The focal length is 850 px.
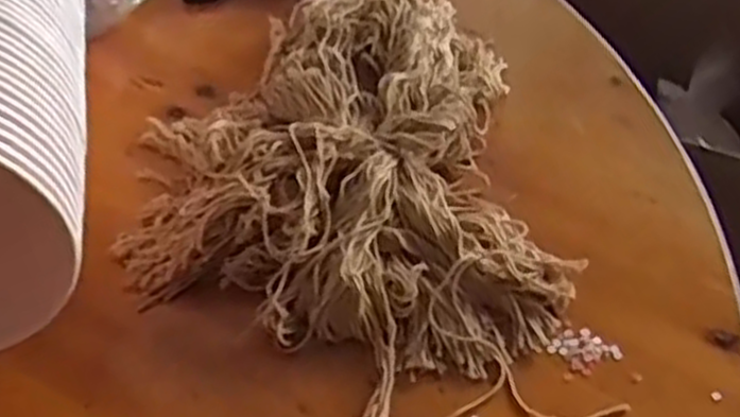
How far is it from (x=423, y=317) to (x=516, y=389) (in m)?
0.070

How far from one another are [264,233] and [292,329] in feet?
0.210

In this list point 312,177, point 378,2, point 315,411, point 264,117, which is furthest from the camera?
point 378,2

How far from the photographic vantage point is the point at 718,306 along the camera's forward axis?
0.506 meters

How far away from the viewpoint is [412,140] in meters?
0.572

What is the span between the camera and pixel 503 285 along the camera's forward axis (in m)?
0.506

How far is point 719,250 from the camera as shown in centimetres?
53.6

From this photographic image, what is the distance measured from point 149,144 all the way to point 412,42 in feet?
0.653

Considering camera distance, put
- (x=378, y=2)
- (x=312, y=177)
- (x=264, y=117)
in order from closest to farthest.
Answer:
(x=312, y=177) → (x=264, y=117) → (x=378, y=2)

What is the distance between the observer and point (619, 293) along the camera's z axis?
0.513 meters

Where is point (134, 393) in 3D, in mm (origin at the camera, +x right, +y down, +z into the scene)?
(-128, 102, 489)

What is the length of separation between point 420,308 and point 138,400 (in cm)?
16.3

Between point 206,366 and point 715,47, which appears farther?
point 715,47

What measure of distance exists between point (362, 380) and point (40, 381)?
0.579 ft

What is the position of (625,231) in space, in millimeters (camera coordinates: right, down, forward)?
(172, 15, 553)

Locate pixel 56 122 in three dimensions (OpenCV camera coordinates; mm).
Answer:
(-171, -47, 506)

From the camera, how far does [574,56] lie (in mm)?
701

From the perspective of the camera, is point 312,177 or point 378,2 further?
point 378,2

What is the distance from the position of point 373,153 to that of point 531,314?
150mm

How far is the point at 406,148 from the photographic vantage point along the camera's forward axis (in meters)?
0.569

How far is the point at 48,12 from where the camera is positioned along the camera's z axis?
1.813ft

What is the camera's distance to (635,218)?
1.843ft

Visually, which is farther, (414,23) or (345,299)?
(414,23)
